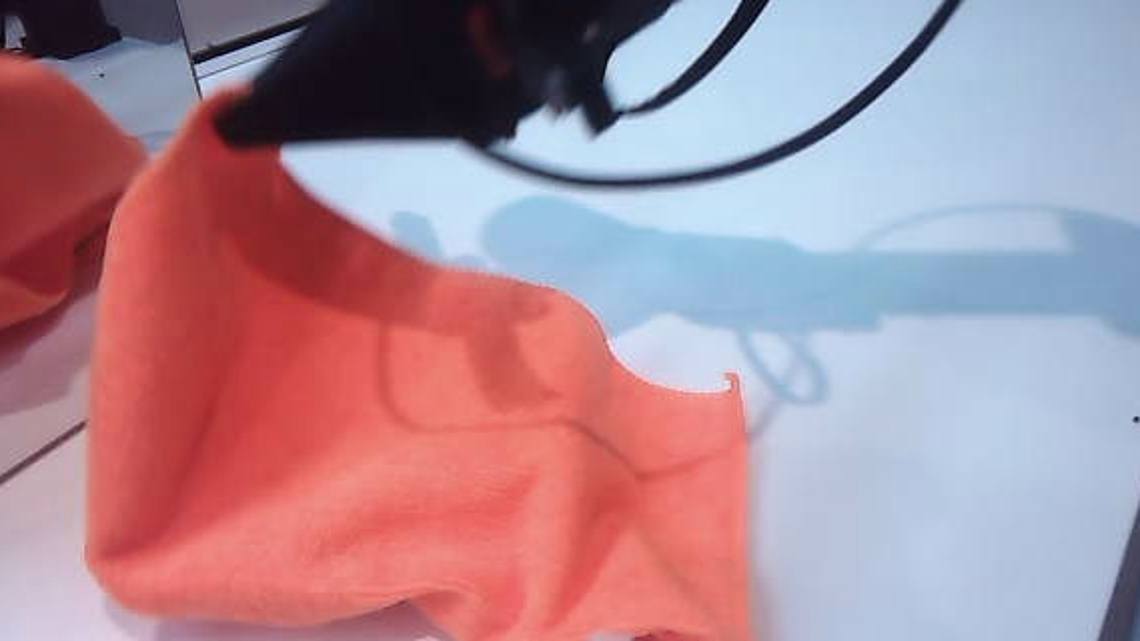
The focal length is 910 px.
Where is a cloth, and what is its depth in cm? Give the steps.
Pixel: (347, 427)
Opposite edges: (97, 340), (744, 435)
Size in the image = √((744 - 97)² + (435 - 340)²) = 654 px
Actual size ≈ 23.2 cm
Distance from the camera = focal length · actual size / size in the image = 910 · 23.2 / 654 = 32.3 cm
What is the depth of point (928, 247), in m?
0.508
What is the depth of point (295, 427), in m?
0.308
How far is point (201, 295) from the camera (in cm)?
27.4
